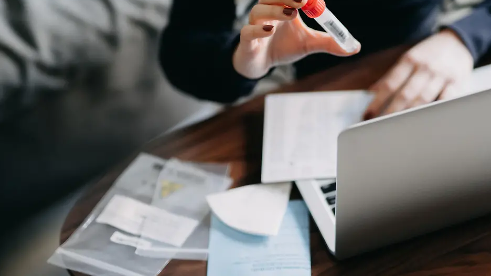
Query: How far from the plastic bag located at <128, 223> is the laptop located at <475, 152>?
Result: around 13.5 in
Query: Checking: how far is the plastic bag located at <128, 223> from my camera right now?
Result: around 36.0 in
